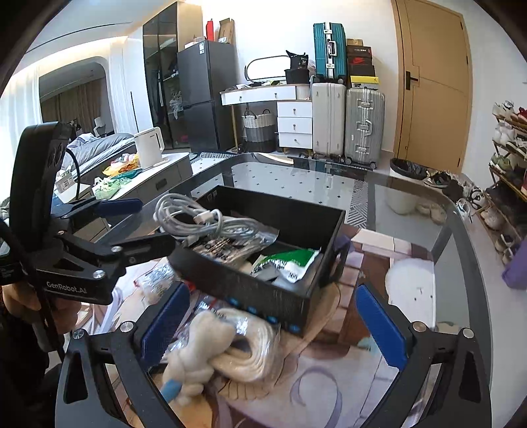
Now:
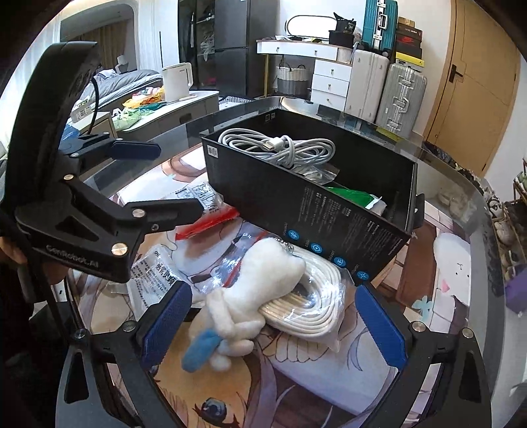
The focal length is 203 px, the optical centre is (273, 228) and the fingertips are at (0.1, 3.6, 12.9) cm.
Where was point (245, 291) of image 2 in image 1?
[192, 351]
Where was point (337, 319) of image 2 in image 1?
[267, 367]
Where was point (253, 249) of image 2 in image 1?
[195, 319]
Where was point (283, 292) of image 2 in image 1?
[221, 349]
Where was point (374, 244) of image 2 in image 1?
[285, 306]
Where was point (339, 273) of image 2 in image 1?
[271, 329]
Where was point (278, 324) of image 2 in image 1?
[224, 372]
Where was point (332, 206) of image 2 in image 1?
[245, 281]
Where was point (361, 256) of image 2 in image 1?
[283, 315]
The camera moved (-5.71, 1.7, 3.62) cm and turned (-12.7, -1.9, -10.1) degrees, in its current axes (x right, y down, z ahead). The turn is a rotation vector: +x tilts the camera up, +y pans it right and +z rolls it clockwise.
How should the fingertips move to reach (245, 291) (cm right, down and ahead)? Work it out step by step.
In image 1: (192, 351)
Lens distortion: too large to triangulate
Estimated depth ~ 11.5 cm
Right of the camera ~ -1.7 cm
Down from the camera ~ 3.8 cm
From the fingertips = (right, down, depth) - fingertips = (-1.7, 3.8, 11.5) - (0.1, 3.6, 12.9) = (-1.8, 0.2, -1.4) cm
Would closing now pinch that exact spot? yes
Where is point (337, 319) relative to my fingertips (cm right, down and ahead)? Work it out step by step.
In image 1: (267, 367)
Lens distortion: too large to triangulate
Estimated depth ~ 11.5 cm
Right of the camera ~ 4.1 cm
Down from the camera ~ 5.8 cm
From the fingertips = (right, down, depth) - fingertips = (4.1, 5.8, 11.5) - (0.1, 3.6, 12.9) = (4.0, 2.2, -1.4) cm
Would closing now pinch that exact spot? maybe
